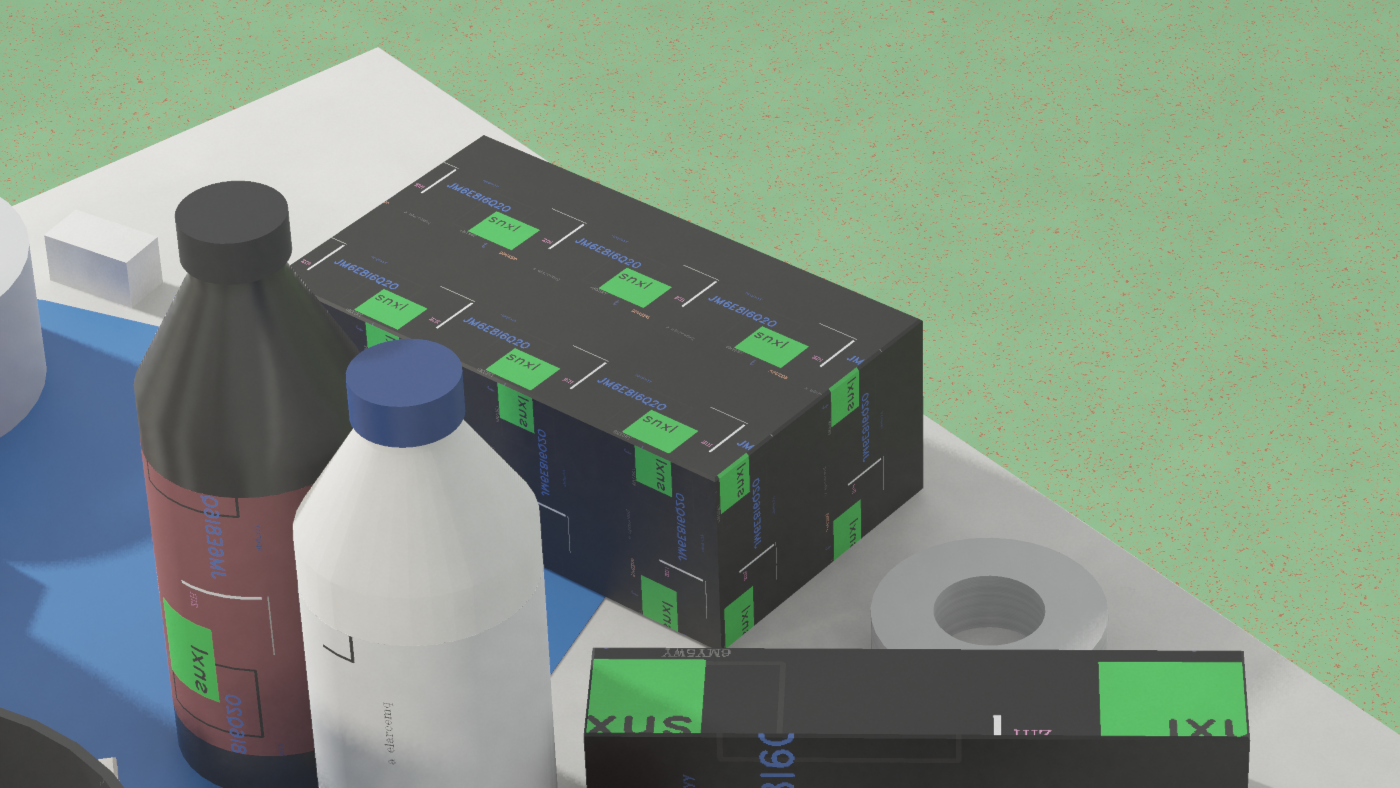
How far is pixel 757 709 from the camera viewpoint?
1285mm

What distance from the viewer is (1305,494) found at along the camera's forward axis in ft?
9.531

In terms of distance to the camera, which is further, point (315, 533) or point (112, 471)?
point (112, 471)

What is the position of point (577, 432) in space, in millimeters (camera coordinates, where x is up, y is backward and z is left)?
(-11, -1368, 35)

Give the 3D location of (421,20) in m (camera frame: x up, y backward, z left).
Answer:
(0.266, -3.387, 0.198)

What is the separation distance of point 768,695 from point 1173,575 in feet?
5.176

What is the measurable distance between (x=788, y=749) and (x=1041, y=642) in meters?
0.102

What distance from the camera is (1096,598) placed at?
1.361 meters

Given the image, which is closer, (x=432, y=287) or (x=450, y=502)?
(x=450, y=502)

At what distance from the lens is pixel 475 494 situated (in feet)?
4.030

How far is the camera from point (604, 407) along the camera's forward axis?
1.368 meters

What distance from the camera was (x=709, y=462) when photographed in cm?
134.5

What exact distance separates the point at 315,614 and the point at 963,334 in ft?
6.009

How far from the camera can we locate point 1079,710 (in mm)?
1280

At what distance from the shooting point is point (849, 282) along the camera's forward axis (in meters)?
3.105

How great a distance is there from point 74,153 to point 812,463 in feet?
6.386

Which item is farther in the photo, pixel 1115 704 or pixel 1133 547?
pixel 1133 547
